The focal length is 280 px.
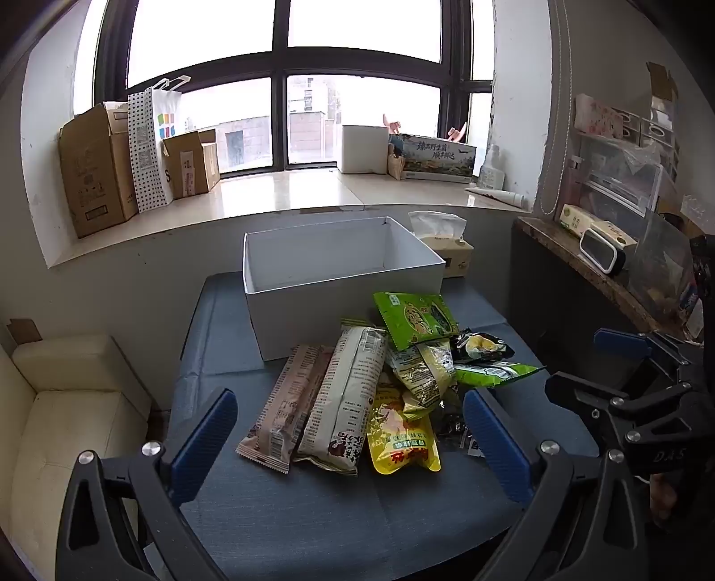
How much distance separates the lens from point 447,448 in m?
0.28

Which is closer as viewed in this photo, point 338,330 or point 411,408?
point 411,408

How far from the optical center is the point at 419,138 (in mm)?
764

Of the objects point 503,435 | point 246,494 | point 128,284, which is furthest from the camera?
point 128,284

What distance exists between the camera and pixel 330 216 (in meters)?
0.57

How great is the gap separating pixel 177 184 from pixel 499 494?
41.32 inches

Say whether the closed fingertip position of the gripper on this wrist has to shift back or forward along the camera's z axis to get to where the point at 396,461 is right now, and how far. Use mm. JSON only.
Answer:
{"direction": "forward", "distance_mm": 117}

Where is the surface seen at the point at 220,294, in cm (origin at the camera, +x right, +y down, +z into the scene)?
(-27.1, -3.2, 51.7)

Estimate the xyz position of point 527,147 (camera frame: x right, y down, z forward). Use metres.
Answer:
(0.546, -0.507, 0.619)

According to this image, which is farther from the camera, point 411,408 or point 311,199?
point 311,199

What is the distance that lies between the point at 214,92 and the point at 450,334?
1.13 m

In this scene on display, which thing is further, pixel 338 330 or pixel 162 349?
pixel 162 349

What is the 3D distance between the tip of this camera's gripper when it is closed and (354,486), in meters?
0.20

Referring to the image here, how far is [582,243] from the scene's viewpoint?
1.652ft

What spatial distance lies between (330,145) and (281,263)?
741 mm

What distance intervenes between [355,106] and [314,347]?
102.1 centimetres

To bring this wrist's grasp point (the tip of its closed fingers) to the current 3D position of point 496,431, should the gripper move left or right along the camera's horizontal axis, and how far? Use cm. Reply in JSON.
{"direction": "right", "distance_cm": 5.1}

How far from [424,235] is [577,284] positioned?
992 millimetres

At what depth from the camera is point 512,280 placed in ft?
2.73

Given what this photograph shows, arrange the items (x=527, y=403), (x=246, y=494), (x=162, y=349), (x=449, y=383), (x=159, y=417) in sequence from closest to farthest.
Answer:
(x=246, y=494), (x=449, y=383), (x=527, y=403), (x=162, y=349), (x=159, y=417)

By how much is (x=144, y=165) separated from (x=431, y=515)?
100.8 centimetres

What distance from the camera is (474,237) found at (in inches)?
27.18

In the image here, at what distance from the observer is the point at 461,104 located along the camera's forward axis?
0.86m

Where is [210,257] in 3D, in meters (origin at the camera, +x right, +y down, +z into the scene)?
(-0.320, -0.117, 0.552)

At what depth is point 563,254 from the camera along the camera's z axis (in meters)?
0.53

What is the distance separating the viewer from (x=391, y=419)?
11.59 inches

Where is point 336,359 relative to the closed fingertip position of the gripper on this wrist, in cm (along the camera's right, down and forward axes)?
(-1.9, 2.3, 18.4)
